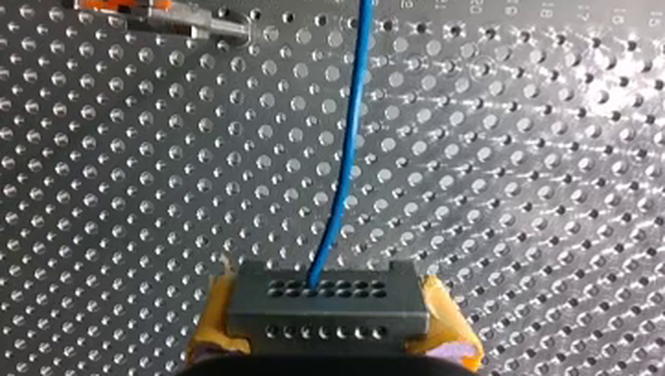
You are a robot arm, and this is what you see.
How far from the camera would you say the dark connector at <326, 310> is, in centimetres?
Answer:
11.3 centimetres
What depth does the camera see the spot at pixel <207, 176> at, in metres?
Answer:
0.371 metres
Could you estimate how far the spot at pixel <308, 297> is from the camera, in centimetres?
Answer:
11.8 centimetres
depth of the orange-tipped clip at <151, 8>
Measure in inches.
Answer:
7.5 inches
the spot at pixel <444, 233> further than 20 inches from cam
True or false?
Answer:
false
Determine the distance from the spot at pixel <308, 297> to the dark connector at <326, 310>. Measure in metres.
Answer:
0.006 metres
